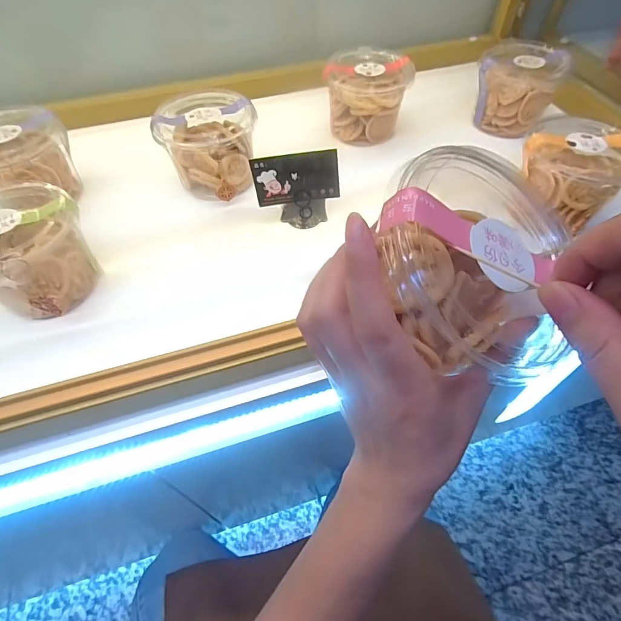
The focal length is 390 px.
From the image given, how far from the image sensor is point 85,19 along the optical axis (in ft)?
2.501

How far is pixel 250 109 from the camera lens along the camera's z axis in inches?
17.96

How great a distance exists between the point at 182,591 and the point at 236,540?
1.000 feet

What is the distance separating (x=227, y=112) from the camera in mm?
456

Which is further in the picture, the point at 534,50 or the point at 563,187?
the point at 534,50

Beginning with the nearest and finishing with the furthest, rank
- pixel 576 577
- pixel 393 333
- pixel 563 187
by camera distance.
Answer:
pixel 393 333 → pixel 563 187 → pixel 576 577

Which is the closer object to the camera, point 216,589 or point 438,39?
point 216,589

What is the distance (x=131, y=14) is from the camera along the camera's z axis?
78.9 cm

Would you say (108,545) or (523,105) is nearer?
(523,105)

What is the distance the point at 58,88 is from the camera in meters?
0.788

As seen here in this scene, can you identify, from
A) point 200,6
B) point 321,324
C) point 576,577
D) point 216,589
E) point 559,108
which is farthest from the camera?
point 200,6

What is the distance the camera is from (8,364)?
55.7 cm

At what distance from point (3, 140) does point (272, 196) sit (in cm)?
30.4

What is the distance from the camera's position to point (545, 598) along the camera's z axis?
73.4 cm

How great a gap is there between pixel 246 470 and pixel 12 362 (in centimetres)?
50.5

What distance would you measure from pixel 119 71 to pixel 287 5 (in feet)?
1.291

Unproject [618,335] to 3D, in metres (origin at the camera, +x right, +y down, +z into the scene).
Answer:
(0.106, 0.008, 0.135)

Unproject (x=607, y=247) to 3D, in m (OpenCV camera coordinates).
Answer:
(0.100, -0.021, 0.132)

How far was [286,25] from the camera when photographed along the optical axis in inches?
35.20

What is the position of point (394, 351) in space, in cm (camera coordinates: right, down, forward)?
(3.7, 1.8, 17.3)

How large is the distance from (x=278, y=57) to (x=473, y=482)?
1.065 m

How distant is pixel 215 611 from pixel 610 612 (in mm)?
734

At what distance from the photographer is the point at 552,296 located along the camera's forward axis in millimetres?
151
